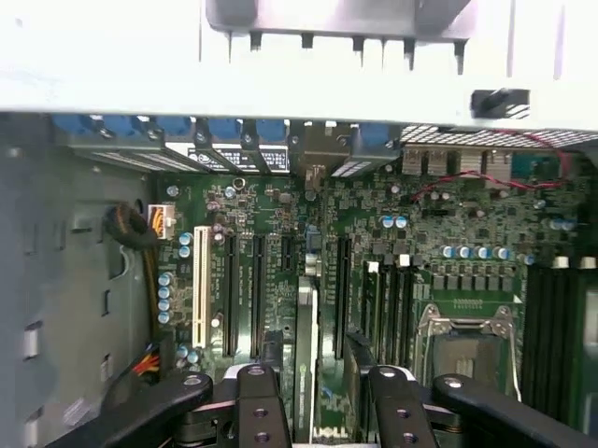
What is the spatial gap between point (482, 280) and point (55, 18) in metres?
0.373

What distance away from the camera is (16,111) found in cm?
11.7

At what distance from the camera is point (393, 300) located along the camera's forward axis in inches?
10.66

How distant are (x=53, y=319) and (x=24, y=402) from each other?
1.33 inches

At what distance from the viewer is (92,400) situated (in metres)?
0.198

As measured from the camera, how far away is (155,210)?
24.2 centimetres

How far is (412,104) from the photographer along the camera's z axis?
0.118 metres

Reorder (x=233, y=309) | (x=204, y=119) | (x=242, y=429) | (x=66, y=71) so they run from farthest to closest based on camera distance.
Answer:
(x=233, y=309) > (x=204, y=119) > (x=66, y=71) > (x=242, y=429)

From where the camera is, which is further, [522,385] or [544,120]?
[522,385]

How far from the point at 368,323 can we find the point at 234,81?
0.206 meters

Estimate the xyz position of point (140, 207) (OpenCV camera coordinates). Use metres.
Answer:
(-0.110, -0.014, 0.256)

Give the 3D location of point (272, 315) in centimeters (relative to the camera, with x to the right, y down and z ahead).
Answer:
(-1.9, 6.4, 27.1)

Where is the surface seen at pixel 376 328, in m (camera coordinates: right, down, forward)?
(0.057, 0.074, 0.271)

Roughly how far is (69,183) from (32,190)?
0.025m

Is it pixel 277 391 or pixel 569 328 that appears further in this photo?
pixel 569 328

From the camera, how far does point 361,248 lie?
26.9cm

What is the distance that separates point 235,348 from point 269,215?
10.1 centimetres

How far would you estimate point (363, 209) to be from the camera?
26.9 cm

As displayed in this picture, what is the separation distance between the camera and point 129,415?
8.3 centimetres

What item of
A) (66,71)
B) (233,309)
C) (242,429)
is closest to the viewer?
(242,429)

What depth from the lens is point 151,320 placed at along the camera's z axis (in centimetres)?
27.7

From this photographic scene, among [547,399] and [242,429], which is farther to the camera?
[547,399]
